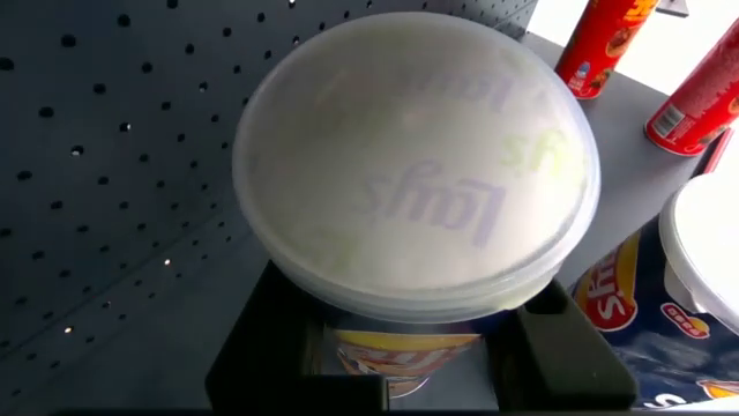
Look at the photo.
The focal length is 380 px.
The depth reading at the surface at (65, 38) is 7.0 in.
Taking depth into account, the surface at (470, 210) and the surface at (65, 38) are 8.4 in apart.
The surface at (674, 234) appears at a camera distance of 4.8 in.
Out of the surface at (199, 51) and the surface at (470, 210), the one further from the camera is the surface at (199, 51).
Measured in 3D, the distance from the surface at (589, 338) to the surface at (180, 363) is 11.6 in.
